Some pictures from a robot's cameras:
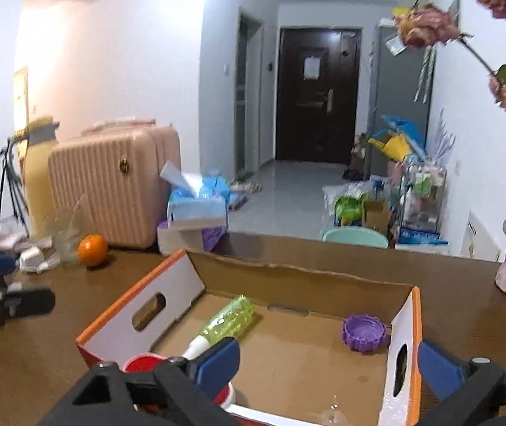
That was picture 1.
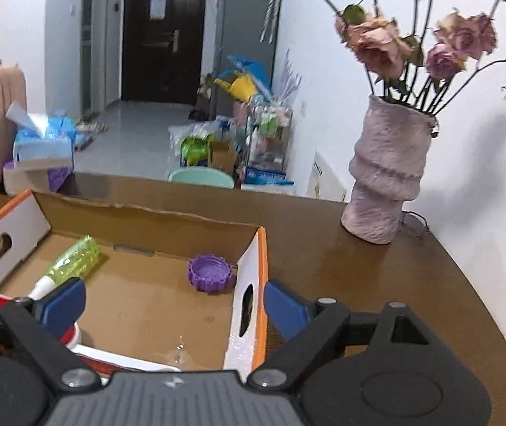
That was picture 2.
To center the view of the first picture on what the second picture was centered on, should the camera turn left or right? Right.
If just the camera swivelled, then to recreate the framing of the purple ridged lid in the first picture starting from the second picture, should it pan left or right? Left.
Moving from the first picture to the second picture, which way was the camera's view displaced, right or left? Right.
